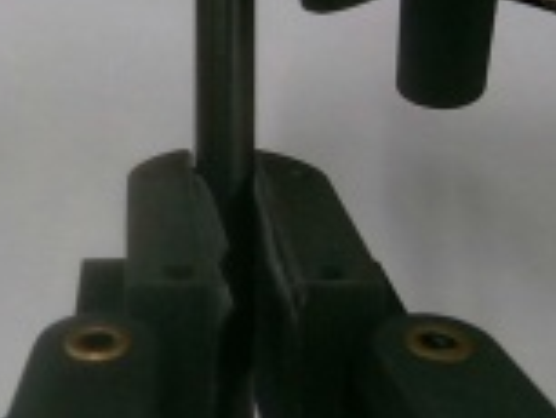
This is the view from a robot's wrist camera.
- depth of point <274, 281> (millimetres): 87
- Distance (point <205, 339>, point <485, 383>) (millimetres): 26
- straight-line distance point <361, 114> to point <274, 281> (millimetres): 266
- sensor-to-point <205, 339> distance (millimetres): 78
- lens-to-point <147, 139> distance (millimetres): 297
- point <9, 99> distance from lens (millimetres): 292
